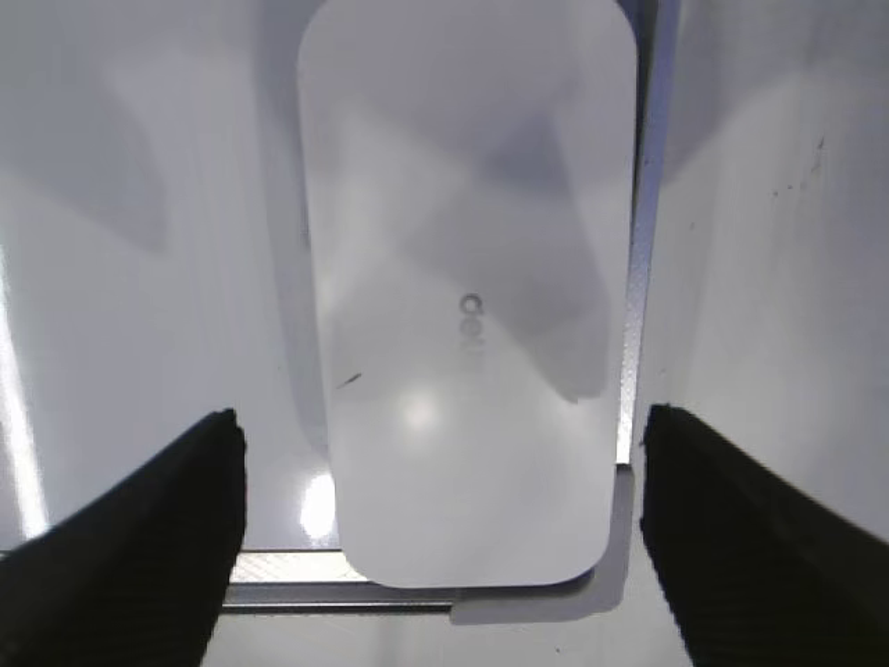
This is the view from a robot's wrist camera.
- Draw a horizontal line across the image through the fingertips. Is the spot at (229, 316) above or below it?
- above
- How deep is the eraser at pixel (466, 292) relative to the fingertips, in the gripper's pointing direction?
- 1.1 in
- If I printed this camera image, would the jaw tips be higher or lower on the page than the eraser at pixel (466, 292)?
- lower
